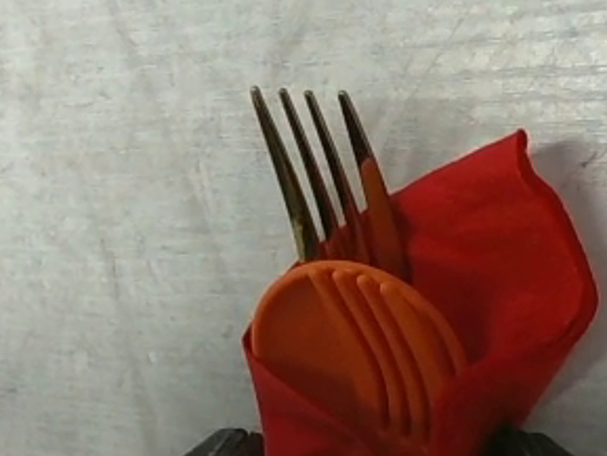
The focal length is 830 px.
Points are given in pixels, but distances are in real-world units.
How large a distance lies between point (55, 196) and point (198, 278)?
0.159ft

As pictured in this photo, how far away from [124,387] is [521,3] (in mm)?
131

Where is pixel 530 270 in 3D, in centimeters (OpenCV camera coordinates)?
(3.7, 0.7, 13.3)

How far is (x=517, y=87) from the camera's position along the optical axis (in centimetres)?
13.8

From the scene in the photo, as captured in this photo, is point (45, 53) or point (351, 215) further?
point (45, 53)

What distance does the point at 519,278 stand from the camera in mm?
134

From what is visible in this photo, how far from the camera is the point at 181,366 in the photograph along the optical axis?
194 mm

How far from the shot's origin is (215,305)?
18.5cm

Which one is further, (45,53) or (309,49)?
(45,53)

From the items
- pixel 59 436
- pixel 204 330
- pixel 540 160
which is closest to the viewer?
pixel 540 160

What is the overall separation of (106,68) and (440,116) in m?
0.084

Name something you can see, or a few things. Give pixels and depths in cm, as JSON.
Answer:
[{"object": "fork", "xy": [337, 179], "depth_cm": 15.2}, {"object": "orange spoon", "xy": [328, 339], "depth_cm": 14.5}]

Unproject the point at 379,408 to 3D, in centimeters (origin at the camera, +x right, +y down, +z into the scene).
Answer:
(1.3, 3.2, 14.2)

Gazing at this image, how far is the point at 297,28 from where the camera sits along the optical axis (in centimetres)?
16.2

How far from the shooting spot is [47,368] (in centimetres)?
22.4

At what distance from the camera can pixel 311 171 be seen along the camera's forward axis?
15.7 cm

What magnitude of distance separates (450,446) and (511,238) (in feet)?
0.120

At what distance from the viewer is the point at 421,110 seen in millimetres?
149
